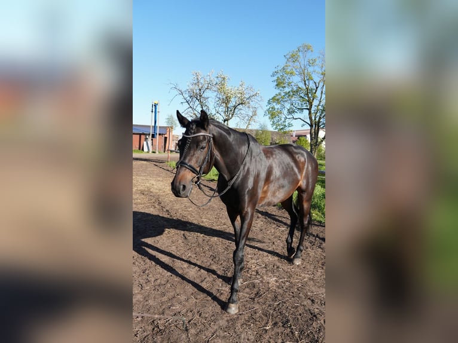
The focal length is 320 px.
The depth of the horse near [246, 181] is 10.5 ft.
